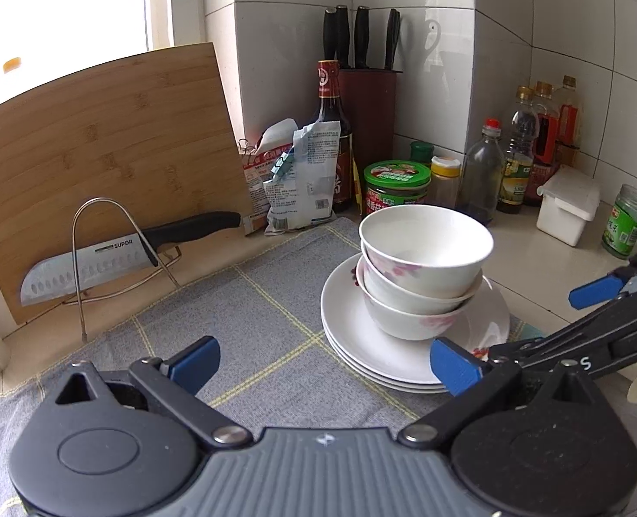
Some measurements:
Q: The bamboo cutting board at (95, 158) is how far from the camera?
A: 0.293 metres
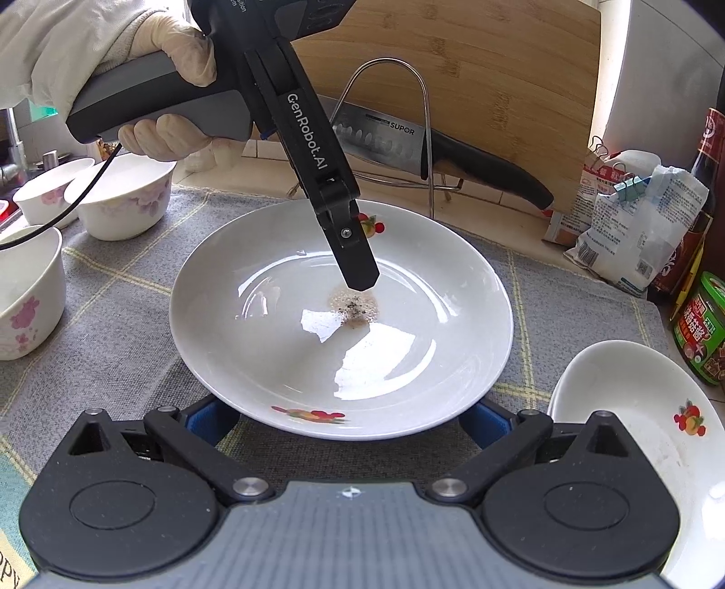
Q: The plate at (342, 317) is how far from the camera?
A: 0.181 metres
